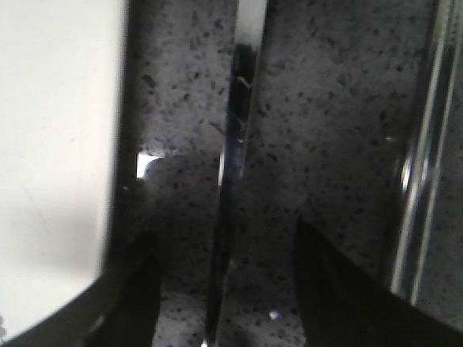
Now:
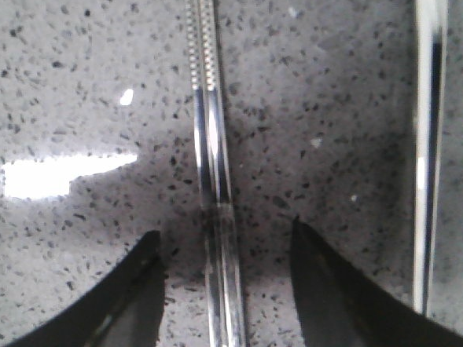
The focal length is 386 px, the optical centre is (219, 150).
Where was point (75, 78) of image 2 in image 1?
[311, 11]
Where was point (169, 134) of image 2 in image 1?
[390, 86]
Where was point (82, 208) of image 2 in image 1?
[279, 148]
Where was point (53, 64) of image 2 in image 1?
out of view
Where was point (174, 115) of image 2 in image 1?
[401, 67]
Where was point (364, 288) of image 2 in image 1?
on the gripper
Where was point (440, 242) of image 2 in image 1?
out of view
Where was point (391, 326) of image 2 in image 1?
on the gripper
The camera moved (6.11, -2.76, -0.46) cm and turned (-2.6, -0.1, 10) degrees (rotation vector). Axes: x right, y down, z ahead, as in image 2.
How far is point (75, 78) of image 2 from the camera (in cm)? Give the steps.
Match in image 1: (311, 11)
Lens distortion: small
Corrected for the turn = (311, 11) rotated by (2.6, 0.1, -10) degrees = (286, -23)
Disparity in x = 286 − 75 = 211 px
Pixels from centre = 286 − 219 = 67 px
Depth = (focal length × move right − pixels from centre × move ahead) ÷ disparity = (386 × 6.11 − 67 × (-0.46)) ÷ 211 = (2358.46 − (-30.82)) ÷ 211 = 2389.28 ÷ 211 = 11.3 cm
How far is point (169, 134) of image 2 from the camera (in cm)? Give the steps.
Match in image 1: (390, 86)
Lens distortion: small
Corrected for the turn = (390, 86) rotated by (2.6, 0.1, -10) degrees = (377, 39)
Disparity in x = 377 − 169 = 208 px
Pixels from centre = 377 − 219 = 158 px
Depth = (focal length × move right − pixels from centre × move ahead) ÷ disparity = (386 × 6.11 − 158 × (-0.46)) ÷ 208 = (2358.46 − (-72.68)) ÷ 208 = 2431.14 ÷ 208 = 11.7 cm
